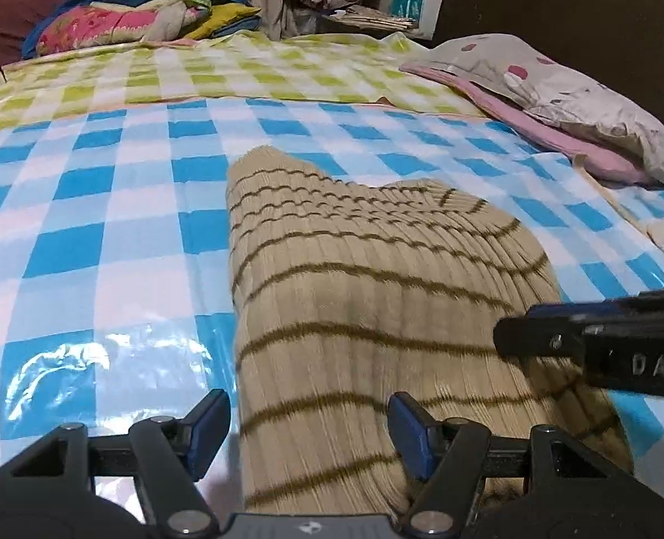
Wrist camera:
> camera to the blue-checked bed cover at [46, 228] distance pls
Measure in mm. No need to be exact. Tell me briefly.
Maybe 258 millimetres.
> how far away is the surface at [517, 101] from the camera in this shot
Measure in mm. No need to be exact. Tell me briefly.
Its depth is about 745 millimetres.
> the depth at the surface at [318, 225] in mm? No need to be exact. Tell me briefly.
Somewhere near 196 millimetres.
